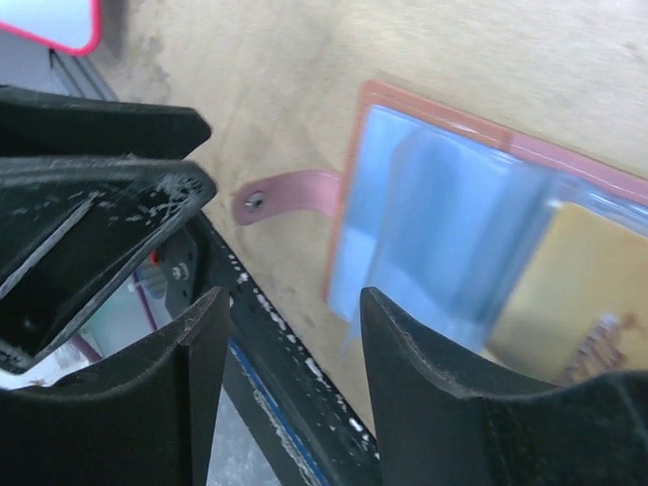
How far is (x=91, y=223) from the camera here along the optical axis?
126 millimetres

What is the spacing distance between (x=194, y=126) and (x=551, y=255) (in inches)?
5.21

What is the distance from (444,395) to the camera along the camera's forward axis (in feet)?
0.207

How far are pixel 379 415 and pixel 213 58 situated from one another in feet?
0.694

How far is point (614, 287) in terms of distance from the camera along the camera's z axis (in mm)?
113

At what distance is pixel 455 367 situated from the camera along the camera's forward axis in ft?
0.265

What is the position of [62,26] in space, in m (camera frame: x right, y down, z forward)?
(-0.198, -0.164, 0.321)

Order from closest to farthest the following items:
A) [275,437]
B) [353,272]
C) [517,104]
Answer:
[517,104] < [353,272] < [275,437]

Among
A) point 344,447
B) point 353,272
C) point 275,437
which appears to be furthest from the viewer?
point 275,437

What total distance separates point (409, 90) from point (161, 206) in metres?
0.091

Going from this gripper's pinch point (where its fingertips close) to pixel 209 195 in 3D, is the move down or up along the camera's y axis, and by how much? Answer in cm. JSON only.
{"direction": "up", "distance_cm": 3.2}

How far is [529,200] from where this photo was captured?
125 mm

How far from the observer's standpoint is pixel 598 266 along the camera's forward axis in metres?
0.115

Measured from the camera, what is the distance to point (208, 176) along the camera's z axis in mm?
132

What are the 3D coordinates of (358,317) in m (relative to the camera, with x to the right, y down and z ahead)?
(0.015, 0.032, 0.191)

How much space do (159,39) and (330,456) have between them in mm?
282

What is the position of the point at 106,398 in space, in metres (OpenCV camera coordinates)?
(-0.027, 0.019, 0.052)

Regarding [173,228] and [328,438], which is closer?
[173,228]

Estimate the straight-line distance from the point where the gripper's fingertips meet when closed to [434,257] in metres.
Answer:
0.049

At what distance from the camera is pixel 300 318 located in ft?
0.786

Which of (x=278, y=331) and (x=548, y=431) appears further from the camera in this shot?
(x=278, y=331)

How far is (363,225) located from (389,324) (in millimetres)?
71

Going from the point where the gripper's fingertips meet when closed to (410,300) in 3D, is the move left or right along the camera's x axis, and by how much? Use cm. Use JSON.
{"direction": "right", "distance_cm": 4.2}

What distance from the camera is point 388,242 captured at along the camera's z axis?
165 mm

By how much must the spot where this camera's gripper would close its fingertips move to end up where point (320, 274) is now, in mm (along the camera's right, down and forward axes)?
(8, -2, 67)

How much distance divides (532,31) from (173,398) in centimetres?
12.5
